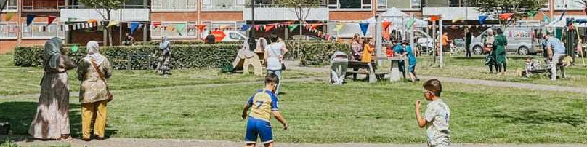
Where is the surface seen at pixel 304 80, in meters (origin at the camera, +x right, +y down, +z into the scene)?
(0.32, 0.20, 26.13)

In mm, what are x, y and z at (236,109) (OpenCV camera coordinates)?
(-1115, 706, 17400)

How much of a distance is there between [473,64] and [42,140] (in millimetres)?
25598

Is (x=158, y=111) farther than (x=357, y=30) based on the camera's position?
No

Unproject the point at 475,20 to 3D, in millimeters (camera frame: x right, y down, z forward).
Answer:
(12377, -3631, 59818)

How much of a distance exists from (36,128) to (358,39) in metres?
15.8

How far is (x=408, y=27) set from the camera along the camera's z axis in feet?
112

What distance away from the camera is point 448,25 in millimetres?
60622

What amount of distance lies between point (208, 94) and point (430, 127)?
45.7 feet

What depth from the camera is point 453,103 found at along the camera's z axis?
18.5 m

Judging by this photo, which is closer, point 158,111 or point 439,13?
point 158,111

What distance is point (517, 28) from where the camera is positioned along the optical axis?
1854 inches

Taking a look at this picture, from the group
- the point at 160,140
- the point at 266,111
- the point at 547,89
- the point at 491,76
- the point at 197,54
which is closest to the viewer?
the point at 266,111

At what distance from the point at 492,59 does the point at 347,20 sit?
32093 mm

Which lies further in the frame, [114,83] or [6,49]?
[6,49]

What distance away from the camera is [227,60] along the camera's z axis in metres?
33.6

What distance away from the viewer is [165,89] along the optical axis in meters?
22.7

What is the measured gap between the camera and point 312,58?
35660 millimetres

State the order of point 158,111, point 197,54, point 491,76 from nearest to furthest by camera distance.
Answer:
point 158,111 → point 491,76 → point 197,54

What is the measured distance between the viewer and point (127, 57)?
32.2m

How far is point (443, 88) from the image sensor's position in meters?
22.5

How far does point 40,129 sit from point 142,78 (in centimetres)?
1431

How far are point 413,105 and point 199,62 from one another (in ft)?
52.3
